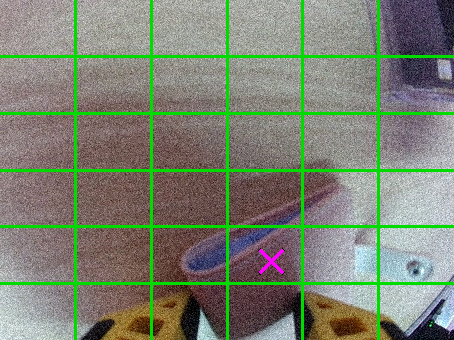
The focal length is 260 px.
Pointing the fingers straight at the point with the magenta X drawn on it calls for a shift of 7 mm to the right and 22 mm up.
